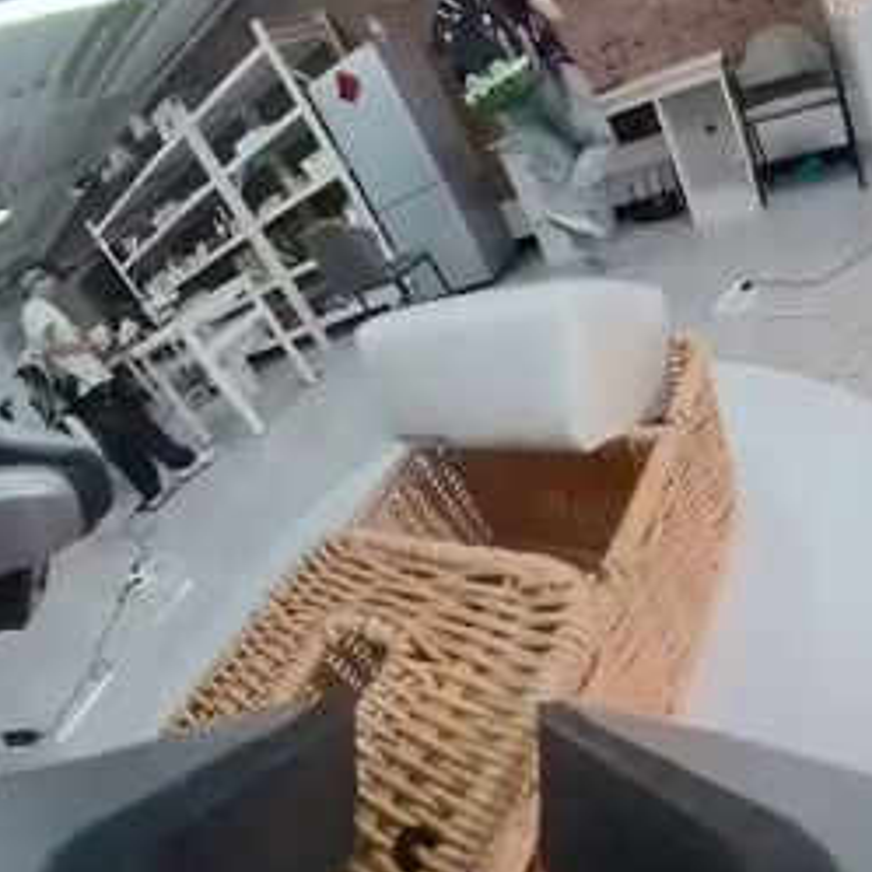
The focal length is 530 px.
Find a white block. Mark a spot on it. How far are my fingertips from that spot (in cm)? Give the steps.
Where the fingertips would meet: at (408, 692), depth ≈ 10.7 cm
White block: at (523, 362), depth ≈ 16.6 cm
Forward = object depth - fingertip depth = 16.6 - 10.7 = 5.9 cm
Right of the fingertips ≈ 3.3 cm
Down from the fingertips ≈ -7.9 cm
Total distance = √(forward² + right² + down²) = √(5.9² + 3.3² + (-7.9)²) = 10.4 cm
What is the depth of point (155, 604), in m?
2.03
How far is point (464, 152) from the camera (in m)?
3.13
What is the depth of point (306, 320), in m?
4.03
